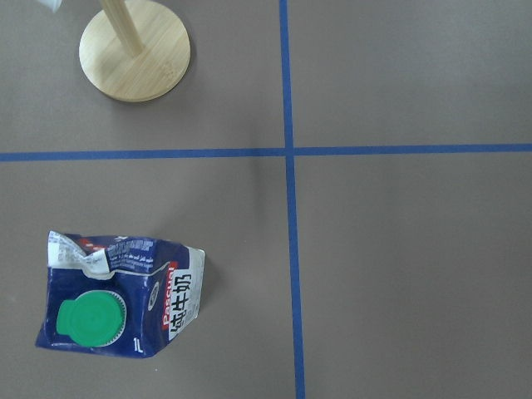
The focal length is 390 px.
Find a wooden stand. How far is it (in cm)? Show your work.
Pixel: (134, 45)
Edges: (79, 51), (189, 51)
Apparent size = 189 − 79 = 110 px
True size ≈ 12.8 cm
Distance = focal length × true size ÷ apparent size = 390 × 12.8 ÷ 110 = 45.4 cm
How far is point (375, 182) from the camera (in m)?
0.452
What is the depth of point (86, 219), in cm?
42.9
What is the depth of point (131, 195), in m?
0.435
